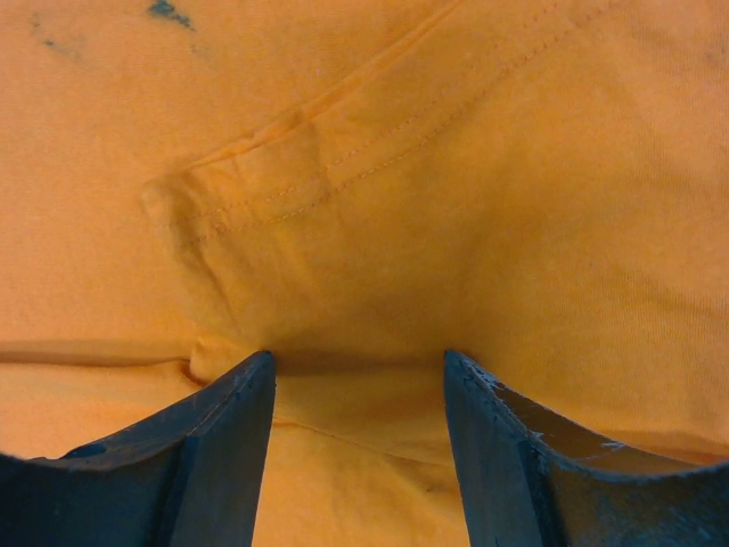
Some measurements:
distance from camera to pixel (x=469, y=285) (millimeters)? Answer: 140 mm
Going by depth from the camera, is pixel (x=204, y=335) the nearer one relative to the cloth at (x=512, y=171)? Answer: No
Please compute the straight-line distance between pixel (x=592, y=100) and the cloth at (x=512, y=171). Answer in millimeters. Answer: 25 mm
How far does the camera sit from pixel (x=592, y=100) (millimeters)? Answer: 120 mm
